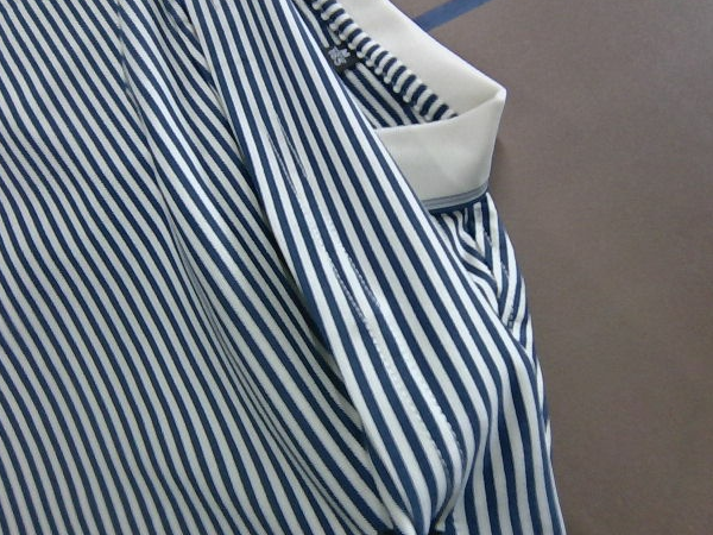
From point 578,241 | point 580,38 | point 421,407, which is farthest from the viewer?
point 580,38

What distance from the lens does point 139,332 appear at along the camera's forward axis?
0.235m

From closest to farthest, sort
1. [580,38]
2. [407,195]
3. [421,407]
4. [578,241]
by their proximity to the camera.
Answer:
[421,407]
[407,195]
[578,241]
[580,38]

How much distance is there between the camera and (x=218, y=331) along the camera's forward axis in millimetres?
219

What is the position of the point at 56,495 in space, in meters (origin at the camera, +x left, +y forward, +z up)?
(0.124, 0.229, -0.094)

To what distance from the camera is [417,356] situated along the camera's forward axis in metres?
0.187

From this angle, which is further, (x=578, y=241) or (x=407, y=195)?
(x=578, y=241)

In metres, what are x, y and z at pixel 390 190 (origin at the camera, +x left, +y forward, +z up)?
(-0.013, 0.208, 0.029)

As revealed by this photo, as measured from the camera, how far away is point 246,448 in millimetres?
210

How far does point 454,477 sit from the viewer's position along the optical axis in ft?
0.580

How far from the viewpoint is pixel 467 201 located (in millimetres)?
231

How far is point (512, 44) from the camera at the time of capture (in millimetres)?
261

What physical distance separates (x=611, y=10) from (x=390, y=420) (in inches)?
8.72

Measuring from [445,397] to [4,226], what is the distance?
217mm

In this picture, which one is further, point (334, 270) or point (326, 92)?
point (326, 92)

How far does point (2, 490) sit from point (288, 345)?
5.65 inches

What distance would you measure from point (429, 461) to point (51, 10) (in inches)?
11.72

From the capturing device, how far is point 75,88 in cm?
27.4

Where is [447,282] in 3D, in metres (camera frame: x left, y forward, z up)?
(-0.033, 0.197, -0.005)

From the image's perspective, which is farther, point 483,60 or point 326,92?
point 483,60

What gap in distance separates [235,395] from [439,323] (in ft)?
0.283

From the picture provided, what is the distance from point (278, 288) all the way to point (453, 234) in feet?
0.245

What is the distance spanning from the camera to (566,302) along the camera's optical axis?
22.5 cm
